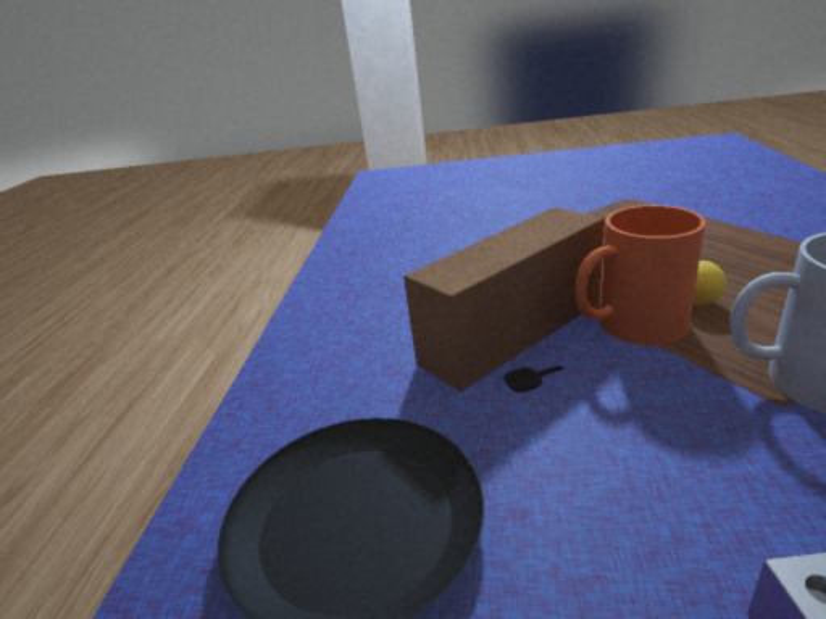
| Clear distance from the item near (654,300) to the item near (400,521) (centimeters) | 17.7 cm |
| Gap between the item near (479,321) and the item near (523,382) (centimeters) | 1.2 cm |
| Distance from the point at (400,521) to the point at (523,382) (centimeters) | 16.3 cm |
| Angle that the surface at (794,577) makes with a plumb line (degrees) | 90 degrees |
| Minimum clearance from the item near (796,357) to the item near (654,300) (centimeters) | 5.3 cm |
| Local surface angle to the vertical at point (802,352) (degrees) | 0 degrees |
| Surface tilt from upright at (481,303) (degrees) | 0 degrees |
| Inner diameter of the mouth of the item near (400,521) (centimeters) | 16.2 cm |
